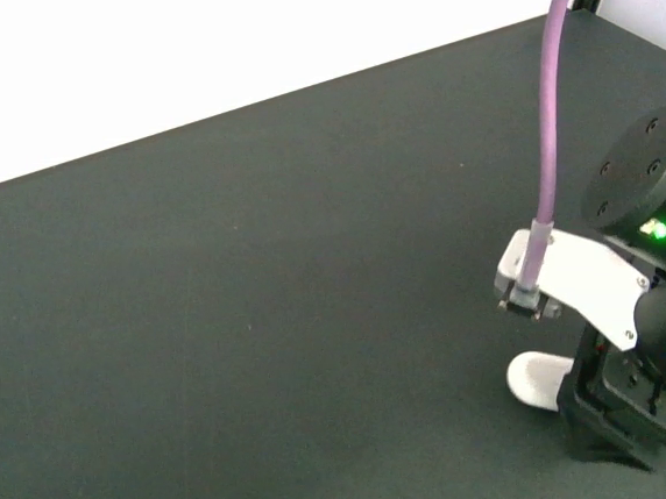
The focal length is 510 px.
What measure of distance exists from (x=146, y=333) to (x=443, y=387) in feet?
0.791

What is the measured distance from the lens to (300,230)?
0.485 metres

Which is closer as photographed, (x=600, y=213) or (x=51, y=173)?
(x=600, y=213)

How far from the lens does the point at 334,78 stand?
663 mm

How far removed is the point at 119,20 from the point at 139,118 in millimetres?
114

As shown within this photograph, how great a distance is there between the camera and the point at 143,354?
1.326 ft

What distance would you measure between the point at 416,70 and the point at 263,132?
230mm

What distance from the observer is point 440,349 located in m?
0.395

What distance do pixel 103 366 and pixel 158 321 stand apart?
0.176 feet

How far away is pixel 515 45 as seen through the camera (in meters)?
0.704

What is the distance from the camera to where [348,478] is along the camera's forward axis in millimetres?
335

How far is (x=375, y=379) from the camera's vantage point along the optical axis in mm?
380

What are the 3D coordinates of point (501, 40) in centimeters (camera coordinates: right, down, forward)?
(24.0, -29.9, 71.6)

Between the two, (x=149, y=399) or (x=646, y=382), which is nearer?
(x=646, y=382)

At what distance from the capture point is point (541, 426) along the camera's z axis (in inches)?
13.81

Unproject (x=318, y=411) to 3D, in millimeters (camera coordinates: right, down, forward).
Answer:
(-10, 117, 367)

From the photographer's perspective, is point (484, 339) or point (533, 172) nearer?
point (484, 339)

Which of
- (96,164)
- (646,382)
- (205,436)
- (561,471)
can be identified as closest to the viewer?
(646,382)

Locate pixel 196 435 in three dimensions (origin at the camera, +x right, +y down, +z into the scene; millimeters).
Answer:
(-97, 132, 359)

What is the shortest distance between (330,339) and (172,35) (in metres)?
0.382

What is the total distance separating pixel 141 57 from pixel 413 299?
398 mm

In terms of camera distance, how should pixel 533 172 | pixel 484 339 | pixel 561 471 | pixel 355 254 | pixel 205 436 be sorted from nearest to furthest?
1. pixel 561 471
2. pixel 205 436
3. pixel 484 339
4. pixel 355 254
5. pixel 533 172

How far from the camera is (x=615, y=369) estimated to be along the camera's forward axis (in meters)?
0.246
